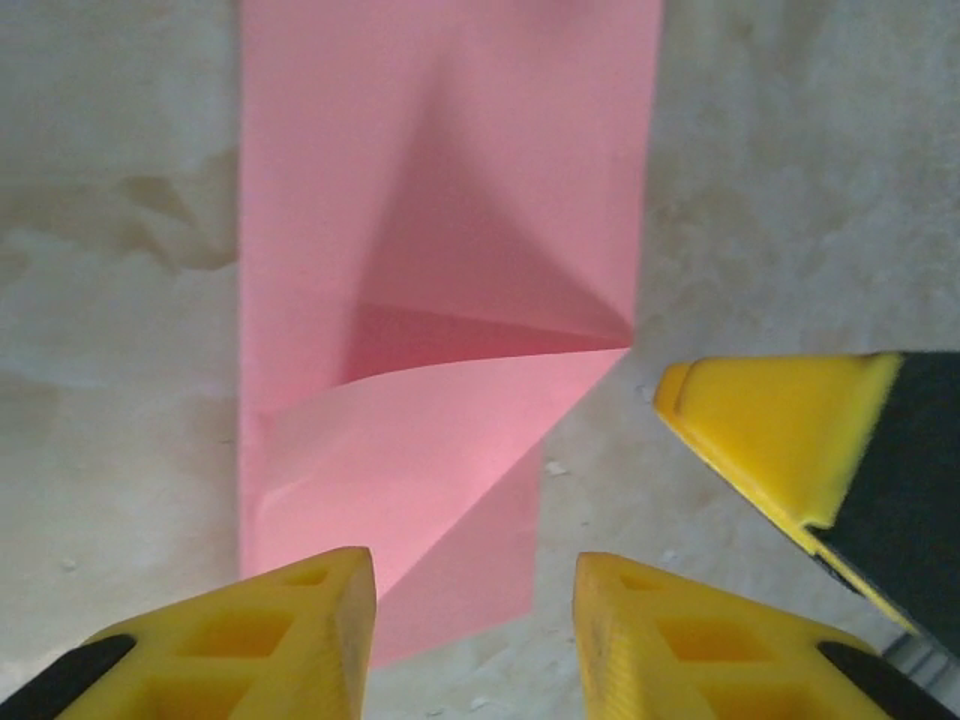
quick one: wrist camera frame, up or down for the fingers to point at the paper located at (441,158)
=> Needs to go up.
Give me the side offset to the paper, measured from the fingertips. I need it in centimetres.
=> I'd say 0.9 cm left.
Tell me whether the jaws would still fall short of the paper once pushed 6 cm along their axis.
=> Yes
